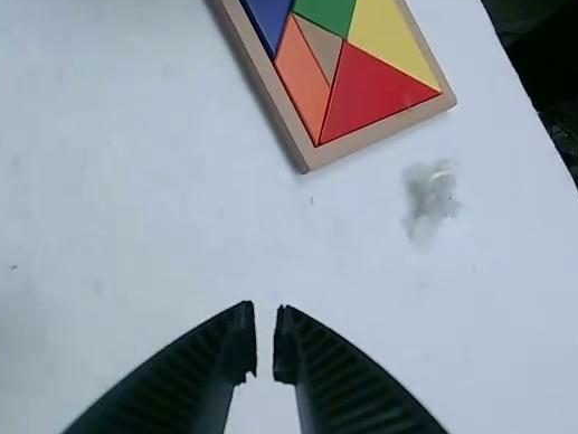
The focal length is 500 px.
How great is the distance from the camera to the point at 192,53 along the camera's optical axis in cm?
26.8

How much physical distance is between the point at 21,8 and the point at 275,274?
0.562 ft

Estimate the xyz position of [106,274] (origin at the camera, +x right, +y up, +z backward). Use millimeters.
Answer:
(-80, -25, -220)

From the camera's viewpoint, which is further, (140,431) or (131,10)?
(131,10)

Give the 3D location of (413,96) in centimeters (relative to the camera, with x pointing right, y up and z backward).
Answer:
(7.7, 7.4, -31.5)

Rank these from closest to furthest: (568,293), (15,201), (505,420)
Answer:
(15,201) < (505,420) < (568,293)

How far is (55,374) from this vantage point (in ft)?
0.660

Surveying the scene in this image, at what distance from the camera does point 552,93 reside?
1.512 m

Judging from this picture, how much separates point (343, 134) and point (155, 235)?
0.120 metres

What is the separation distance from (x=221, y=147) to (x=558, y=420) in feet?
0.868

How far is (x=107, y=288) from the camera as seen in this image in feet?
0.717

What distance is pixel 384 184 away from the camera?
0.988ft

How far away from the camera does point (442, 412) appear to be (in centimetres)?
27.6

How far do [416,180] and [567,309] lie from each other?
142 mm

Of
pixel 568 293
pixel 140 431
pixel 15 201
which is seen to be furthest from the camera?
pixel 568 293

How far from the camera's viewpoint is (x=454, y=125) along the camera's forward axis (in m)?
0.340

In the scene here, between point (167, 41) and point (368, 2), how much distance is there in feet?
0.434

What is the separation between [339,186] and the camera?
287 millimetres

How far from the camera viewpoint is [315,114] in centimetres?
28.1

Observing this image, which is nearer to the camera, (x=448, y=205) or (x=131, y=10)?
(x=131, y=10)

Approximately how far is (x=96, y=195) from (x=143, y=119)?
4.5cm

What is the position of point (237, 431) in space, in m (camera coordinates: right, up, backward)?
(-0.023, -0.097, -0.225)

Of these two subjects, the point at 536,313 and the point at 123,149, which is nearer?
the point at 123,149
